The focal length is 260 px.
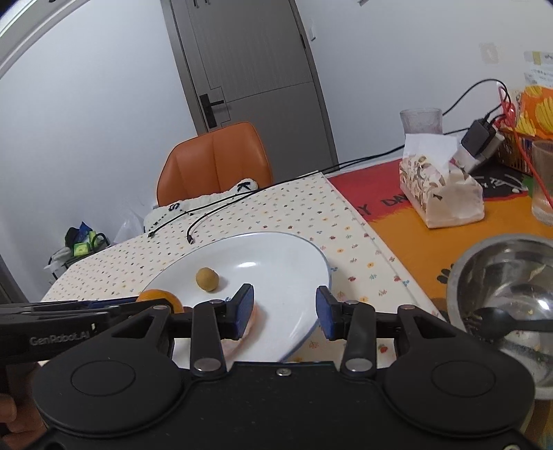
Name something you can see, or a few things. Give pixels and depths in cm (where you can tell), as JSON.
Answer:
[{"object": "steel bowl", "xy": [508, 284]}, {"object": "segment", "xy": [233, 347], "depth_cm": 19.8}]

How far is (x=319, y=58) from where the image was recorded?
1.37 metres

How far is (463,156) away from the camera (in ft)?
1.26

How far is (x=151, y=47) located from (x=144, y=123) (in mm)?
547

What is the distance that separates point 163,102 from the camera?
1.43 m

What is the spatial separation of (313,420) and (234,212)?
48.4 centimetres

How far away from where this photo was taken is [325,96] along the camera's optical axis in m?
1.56

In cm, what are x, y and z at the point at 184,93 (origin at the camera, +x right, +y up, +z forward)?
(-65.8, 88.5, 143.8)

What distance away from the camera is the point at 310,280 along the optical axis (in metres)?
0.23

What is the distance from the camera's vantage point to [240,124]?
85.4 cm

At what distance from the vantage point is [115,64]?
1.22 m

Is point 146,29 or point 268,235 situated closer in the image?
point 268,235

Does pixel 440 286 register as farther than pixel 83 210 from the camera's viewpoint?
No

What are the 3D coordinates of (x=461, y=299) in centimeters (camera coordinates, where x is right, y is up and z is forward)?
(12.2, -4.9, 14.2)

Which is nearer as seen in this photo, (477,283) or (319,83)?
(477,283)

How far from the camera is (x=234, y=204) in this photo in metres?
0.55

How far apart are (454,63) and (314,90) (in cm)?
121.2

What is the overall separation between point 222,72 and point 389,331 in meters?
1.75
